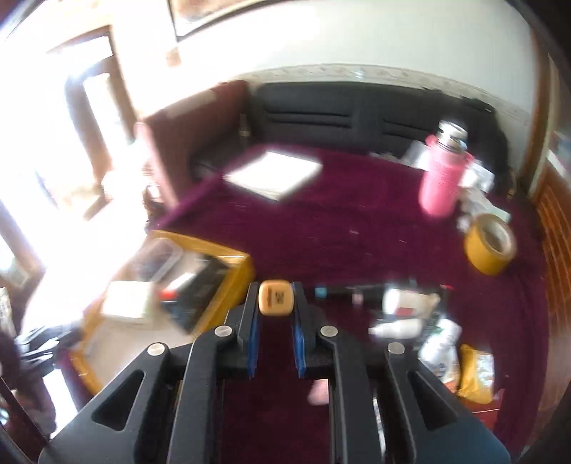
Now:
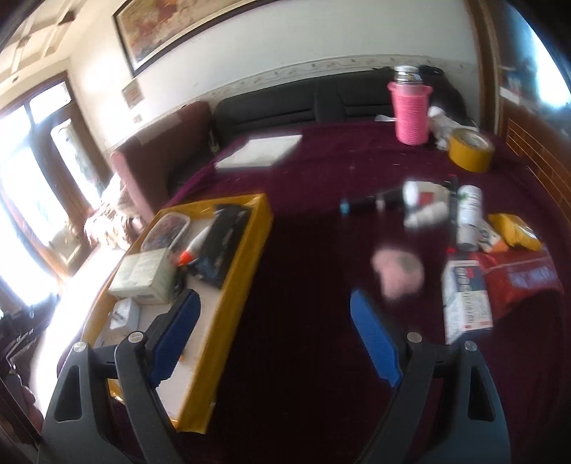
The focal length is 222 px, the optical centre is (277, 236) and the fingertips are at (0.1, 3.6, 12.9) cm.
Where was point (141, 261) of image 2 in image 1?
[127, 292]
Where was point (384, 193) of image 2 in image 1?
[365, 288]
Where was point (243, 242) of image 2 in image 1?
[218, 302]
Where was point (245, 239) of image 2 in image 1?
[221, 299]
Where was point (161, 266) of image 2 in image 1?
[144, 301]
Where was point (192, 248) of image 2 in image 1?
[173, 289]
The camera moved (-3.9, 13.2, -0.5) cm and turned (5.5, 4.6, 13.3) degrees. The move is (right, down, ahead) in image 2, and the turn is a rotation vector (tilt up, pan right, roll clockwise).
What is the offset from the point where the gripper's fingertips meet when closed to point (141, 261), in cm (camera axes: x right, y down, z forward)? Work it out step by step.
In image 1: (127, 292)
Lens distortion: too large to triangulate
Estimated depth ≈ 27.4 cm
Right of the camera ≈ -19.5 cm
Down from the camera ≈ 3.7 cm
Offset = (right, down, depth) − fingertips = (-19.5, 3.7, 27.4) − (0.1, 3.6, 12.9) = (-19.6, 0.1, 14.5) cm
Between the fingers? no
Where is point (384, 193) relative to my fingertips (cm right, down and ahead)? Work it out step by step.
In image 1: (365, 288)
Lens distortion: significant, but it mostly cancels in the depth
Corrected for the turn = (365, 288) rotated by (-5.5, -4.6, -13.3) degrees = (359, 289)
Parallax in y = 289 − 193 = 96 px
Pixels from centre = 289 − 236 = 53 px
Depth = (focal length × move down − pixels from centre × move ahead) / parallax = (222 × 13.2 − 53 × (-0.5)) / 96 = (2930.4 − (-26.5)) / 96 = 2956.9 / 96 = 30.8 cm
Right of the camera ≈ 16.6 cm
Down from the camera ≈ -6.5 cm
Offset = (right, down, depth) − fingertips = (16.6, -6.5, 30.8) − (0.1, 3.6, 12.9) = (16.5, -10.1, 17.9) cm
Between the fingers? no
